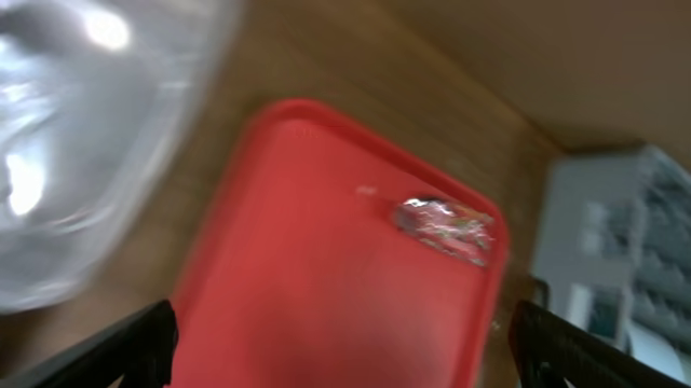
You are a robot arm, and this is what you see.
Operator: Depth ordering question: the surface at x=91, y=133 in front of the surface at x=555, y=328 relative to the camera?
[a] No
[b] Yes
Robot: a
Operator: camera distance: the surface at x=438, y=49 less than the surface at x=254, y=225?
[a] Yes
[b] No
Robot: b
Operator: What's the range from the camera to the surface at x=324, y=227?
[a] 31.0 centimetres
[b] 128.6 centimetres
[c] 261.8 centimetres
[d] 63.2 centimetres
Robot: a
Operator: Which lies at a shorter distance from the camera: the surface at x=441, y=371 or the surface at x=71, y=65?
[a] the surface at x=441, y=371
[b] the surface at x=71, y=65
Robot: b
Operator: The surface at x=438, y=49 to the surface at x=91, y=133, how far?
[a] 33.3 centimetres
[b] 58.7 centimetres
Robot: a
Operator: what is distance between the surface at x=324, y=227 and the surface at x=71, y=65
[a] 9.8 centimetres
[b] 21.9 centimetres
[c] 14.7 centimetres
Robot: b
